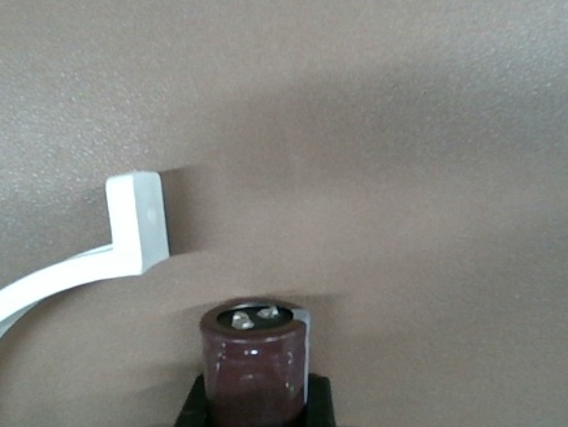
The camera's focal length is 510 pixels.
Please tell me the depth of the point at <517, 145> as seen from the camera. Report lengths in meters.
Approx. 0.15m.
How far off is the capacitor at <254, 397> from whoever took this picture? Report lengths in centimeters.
Approx. 12cm.
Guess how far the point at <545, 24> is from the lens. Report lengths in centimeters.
Approx. 14cm.
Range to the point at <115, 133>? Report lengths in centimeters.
Approx. 15cm.
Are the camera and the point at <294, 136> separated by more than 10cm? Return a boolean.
True
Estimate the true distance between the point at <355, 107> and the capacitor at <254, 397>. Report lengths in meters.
Approx. 0.08m.
